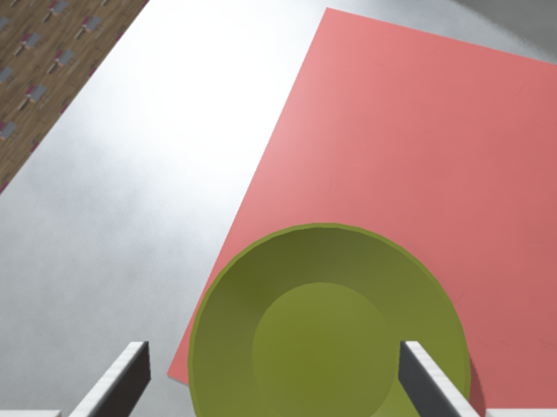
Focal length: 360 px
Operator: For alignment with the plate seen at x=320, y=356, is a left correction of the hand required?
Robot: Nope.
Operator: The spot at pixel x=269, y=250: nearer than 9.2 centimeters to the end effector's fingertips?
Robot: Nope.
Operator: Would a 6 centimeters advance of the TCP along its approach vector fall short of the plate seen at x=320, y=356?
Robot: Yep.
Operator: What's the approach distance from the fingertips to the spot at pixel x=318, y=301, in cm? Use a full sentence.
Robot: Ignoring sideways offset, the spot at pixel x=318, y=301 is ahead of the fingertips along the approach axis by 11.8 centimeters.
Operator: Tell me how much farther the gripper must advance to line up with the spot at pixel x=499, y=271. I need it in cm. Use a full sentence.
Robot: Only counting the approach direction, the spot at pixel x=499, y=271 is forward of the fingertip plane by 12.0 centimeters.
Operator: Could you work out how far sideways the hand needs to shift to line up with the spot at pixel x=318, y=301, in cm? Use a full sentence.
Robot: With respect to the gripper tips, the lateral displacement of the spot at pixel x=318, y=301 is 2.7 centimeters right.
